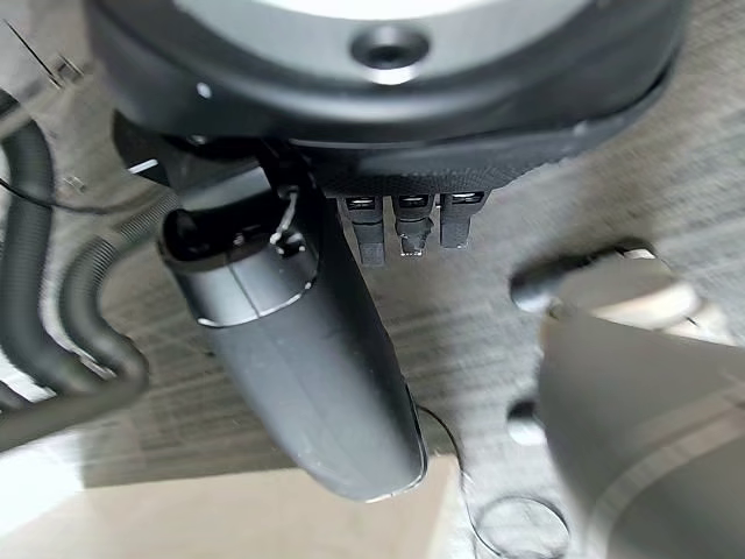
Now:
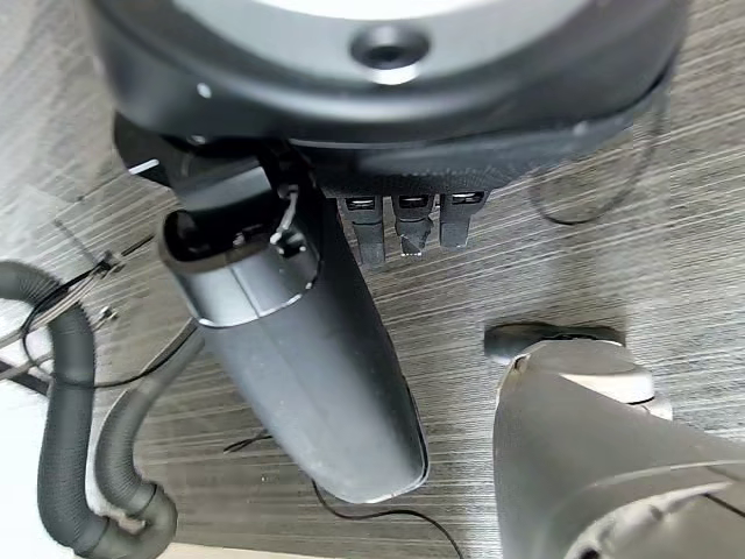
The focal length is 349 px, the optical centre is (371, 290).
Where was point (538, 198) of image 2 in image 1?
hidden
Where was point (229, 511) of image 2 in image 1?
[216, 437]
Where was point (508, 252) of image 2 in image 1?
hidden
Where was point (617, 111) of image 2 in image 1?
on the gripper
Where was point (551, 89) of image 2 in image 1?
on the gripper
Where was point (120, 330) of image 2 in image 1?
hidden
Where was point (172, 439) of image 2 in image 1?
[154, 369]
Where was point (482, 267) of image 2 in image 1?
hidden
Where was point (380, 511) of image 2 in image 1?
hidden
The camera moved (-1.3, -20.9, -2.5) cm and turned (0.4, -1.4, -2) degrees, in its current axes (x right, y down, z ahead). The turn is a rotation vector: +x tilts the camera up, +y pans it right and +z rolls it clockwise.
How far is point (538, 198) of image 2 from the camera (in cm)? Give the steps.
In image 1: hidden, so can't triangulate
Depth ~ 55.2 cm
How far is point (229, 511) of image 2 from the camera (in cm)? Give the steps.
In image 1: (216, 437)
Lens distortion: small
With the camera's turn undone = (216, 437) rotated by (-0.4, 1.4, 2) degrees = (221, 433)
Shift in y = 433 - 511 = -78 px
Pixels from centre = 433 - 290 = 143 px
Depth = (focal length * move down - pixels from centre * move ahead) / shift = (349 * (-20.9) - 143 * (-2.5)) / (-78) = (-7294.1 - (-357.5)) / (-78) = -6936.6 / (-78) = 88.9 cm
